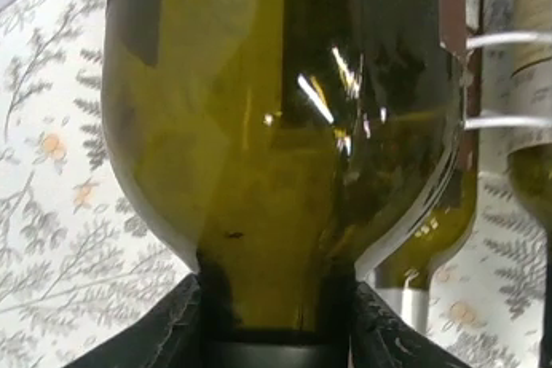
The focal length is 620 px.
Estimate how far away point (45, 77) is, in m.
0.449
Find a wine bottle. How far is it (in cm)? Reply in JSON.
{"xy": [286, 53], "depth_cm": 10.5}
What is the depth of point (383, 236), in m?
0.121
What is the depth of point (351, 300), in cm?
12.5
